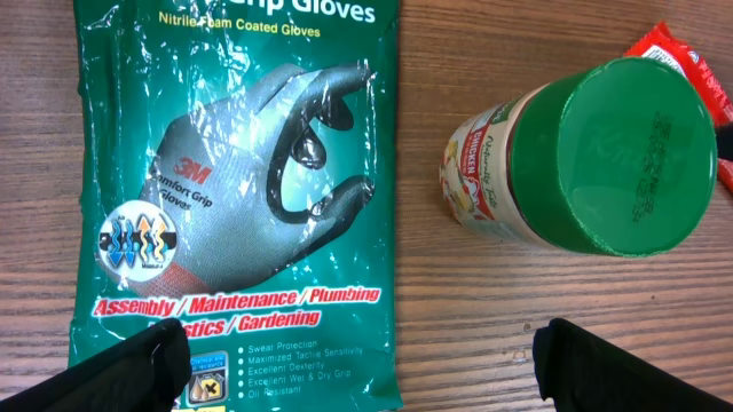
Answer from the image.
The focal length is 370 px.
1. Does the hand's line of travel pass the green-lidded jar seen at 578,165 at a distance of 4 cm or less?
No
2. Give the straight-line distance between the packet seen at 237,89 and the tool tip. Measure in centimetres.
That's about 11.5 cm.
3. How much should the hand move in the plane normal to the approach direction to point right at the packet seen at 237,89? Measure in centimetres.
Move 5.3 cm to the left and 4.8 cm up.
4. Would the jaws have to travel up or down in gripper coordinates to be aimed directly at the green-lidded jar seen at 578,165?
Move up.
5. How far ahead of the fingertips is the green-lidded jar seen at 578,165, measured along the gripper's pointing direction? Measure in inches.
That'd be 1.5 in.
